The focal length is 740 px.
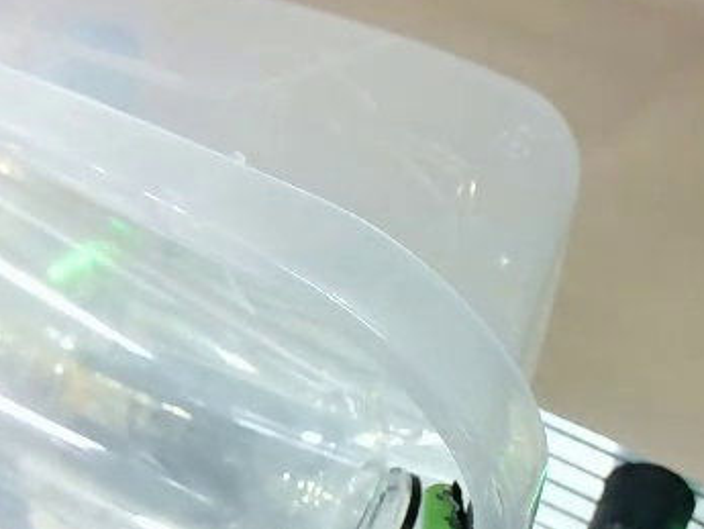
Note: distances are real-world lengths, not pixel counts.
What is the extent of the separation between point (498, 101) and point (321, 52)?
0.295 feet

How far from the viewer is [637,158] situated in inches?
12.00

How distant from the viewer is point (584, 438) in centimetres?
38.2

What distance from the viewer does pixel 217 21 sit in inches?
14.82

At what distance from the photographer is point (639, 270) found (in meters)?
0.326

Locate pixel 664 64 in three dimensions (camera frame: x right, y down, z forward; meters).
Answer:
(0.126, -0.086, 0.281)

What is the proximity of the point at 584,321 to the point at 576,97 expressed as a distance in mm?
113

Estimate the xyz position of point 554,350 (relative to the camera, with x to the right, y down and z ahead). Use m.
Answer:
(0.104, 0.044, 0.370)

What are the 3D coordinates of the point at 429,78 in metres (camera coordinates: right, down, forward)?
(0.033, -0.084, 0.326)

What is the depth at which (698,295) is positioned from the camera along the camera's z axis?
12.34 inches

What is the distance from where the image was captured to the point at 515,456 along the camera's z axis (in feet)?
0.395

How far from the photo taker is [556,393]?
0.380 meters

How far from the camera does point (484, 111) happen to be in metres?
0.315

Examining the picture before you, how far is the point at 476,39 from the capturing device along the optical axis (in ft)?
1.058

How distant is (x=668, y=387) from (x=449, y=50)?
19.5 centimetres

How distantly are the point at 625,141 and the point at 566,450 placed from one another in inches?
7.15
